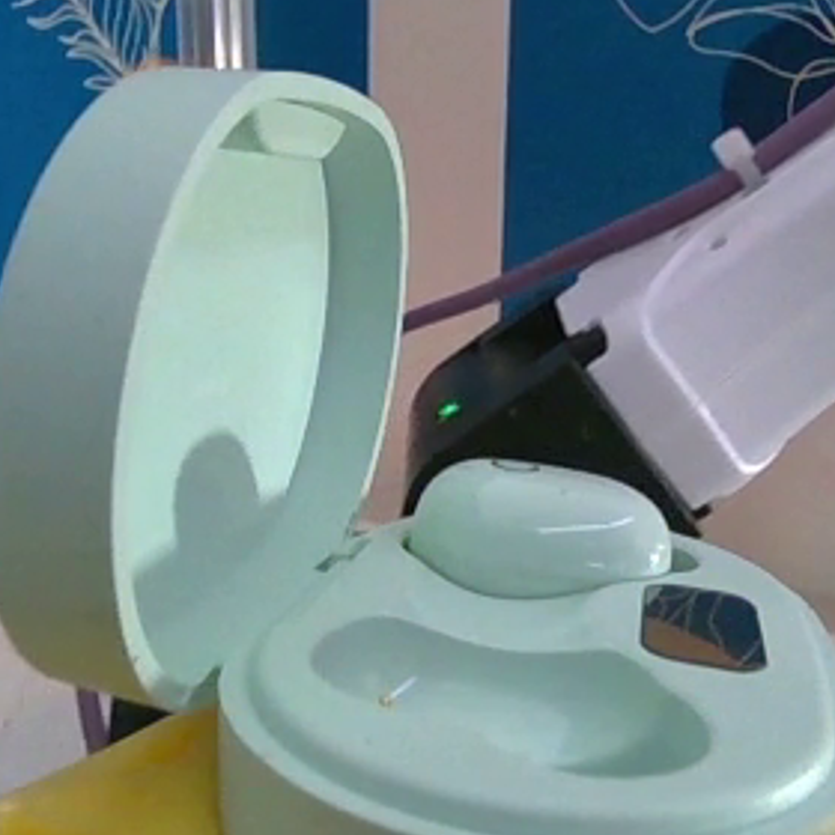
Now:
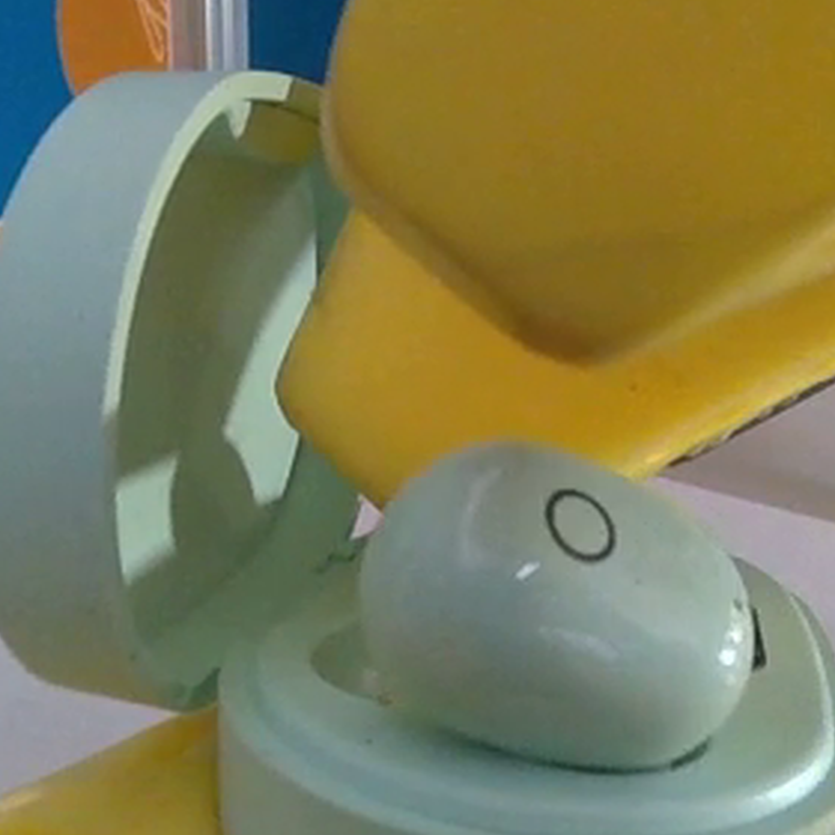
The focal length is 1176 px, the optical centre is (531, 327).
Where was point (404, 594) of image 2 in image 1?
moved
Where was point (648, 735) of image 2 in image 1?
moved
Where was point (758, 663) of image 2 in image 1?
on the gripper
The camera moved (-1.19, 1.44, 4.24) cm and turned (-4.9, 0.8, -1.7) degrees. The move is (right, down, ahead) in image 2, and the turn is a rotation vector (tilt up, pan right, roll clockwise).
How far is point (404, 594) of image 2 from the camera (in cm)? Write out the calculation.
Same point in image 1: it moved, so can't triangulate
Estimated depth: about 6.8 cm
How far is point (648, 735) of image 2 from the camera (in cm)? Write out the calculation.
Same point in image 1: it moved, so can't triangulate
Estimated depth: about 6.8 cm
